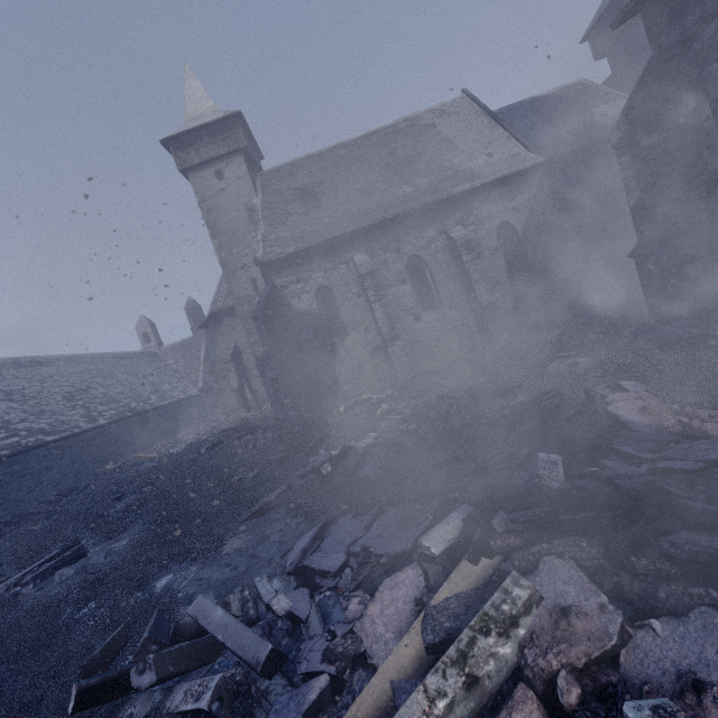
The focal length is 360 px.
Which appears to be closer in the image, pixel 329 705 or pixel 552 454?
pixel 329 705

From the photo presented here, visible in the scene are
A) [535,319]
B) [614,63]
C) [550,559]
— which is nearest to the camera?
[550,559]

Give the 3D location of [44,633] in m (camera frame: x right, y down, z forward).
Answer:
(-3.87, 3.38, 4.42)

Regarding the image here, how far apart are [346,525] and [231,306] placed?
68.5 feet

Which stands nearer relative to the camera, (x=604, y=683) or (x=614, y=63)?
(x=604, y=683)

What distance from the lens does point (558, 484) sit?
10.9 ft

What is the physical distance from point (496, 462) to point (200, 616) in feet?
11.3

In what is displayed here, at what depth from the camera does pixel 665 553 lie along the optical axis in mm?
1907

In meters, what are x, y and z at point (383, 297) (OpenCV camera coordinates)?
(1.02, -2.58, 15.16)

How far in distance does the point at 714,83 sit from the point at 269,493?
38.9 feet

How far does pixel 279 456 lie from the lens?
888cm

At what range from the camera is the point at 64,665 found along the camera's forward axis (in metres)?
3.77

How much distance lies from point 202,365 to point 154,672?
35402 millimetres

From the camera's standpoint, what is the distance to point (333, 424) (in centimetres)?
1059

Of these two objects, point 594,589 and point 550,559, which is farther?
point 550,559

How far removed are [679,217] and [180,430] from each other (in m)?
30.3

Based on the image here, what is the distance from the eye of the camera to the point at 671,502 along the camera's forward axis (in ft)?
7.98

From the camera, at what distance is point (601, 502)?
2549 millimetres

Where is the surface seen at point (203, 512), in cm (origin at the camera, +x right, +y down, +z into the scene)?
(-289, 284, 667)

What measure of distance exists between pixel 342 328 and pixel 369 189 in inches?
272

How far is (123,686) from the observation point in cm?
298

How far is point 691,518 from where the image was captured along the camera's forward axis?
216 cm

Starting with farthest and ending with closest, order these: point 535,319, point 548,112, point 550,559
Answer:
1. point 548,112
2. point 535,319
3. point 550,559
